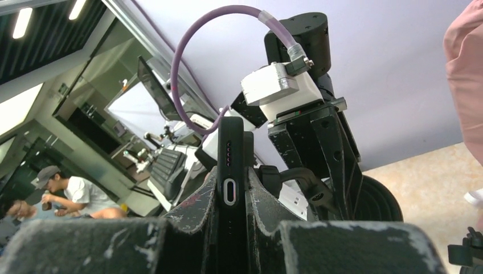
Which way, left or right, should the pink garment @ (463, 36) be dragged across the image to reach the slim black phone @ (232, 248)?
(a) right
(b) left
(b)

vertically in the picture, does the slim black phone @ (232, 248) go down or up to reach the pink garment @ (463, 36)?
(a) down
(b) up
(b)

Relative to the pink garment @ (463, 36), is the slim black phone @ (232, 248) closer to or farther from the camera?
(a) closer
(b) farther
(a)

